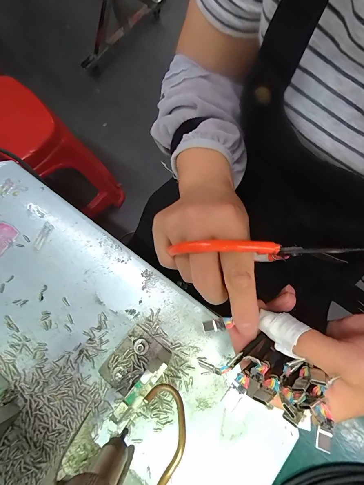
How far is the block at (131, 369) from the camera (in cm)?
18.7
